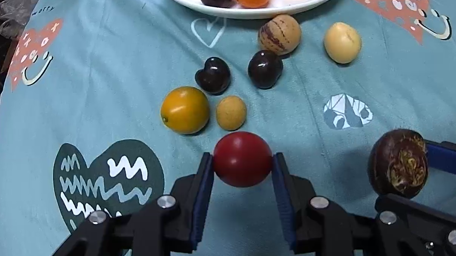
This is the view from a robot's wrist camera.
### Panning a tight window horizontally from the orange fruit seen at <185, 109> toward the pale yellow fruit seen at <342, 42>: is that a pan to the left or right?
right

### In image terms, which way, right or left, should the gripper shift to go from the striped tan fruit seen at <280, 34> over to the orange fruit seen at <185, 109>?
left

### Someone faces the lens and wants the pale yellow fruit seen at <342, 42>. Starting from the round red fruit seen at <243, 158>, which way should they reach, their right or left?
left

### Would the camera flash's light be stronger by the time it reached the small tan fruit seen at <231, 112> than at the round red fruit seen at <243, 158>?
no

